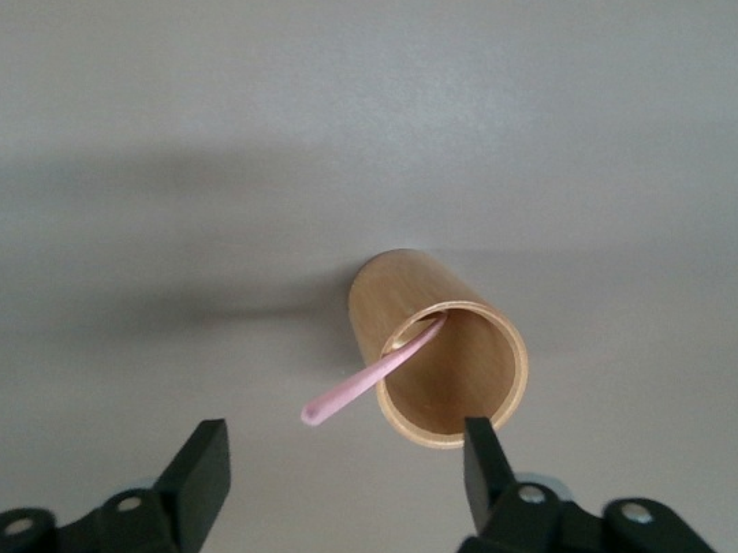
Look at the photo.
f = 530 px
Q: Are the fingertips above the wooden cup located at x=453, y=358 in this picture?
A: no
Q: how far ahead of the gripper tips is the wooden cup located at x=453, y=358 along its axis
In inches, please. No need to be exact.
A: 7 inches
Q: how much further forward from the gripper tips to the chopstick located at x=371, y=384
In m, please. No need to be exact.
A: 0.06 meters
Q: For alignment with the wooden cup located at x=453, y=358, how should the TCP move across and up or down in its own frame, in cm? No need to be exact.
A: 6 centimeters to the right, 4 centimeters down
